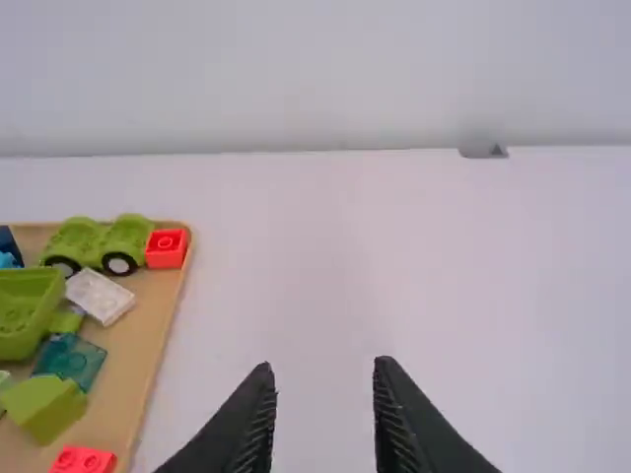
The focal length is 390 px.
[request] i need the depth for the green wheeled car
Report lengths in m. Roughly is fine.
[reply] I'd say 0.35 m.
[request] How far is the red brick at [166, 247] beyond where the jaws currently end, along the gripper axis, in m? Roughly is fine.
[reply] Looks like 0.24 m.
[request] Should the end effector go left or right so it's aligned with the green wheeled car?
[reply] Easy: left.
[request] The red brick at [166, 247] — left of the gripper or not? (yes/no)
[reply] Yes.
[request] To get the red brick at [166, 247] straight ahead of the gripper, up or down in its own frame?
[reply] For pointing at the red brick at [166, 247], the required vertical shift in the end effector's frame is down.
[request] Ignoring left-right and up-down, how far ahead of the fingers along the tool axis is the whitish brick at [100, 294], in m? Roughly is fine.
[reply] Roughly 0.20 m ahead of the tips.
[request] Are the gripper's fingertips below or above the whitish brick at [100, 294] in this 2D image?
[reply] In the 2D image, the gripper's fingertips are below the whitish brick at [100, 294].
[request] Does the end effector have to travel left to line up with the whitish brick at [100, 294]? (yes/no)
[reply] Yes.
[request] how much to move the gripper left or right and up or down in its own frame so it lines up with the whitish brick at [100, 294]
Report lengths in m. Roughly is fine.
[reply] It's 0.19 m to the left and 0.11 m down.
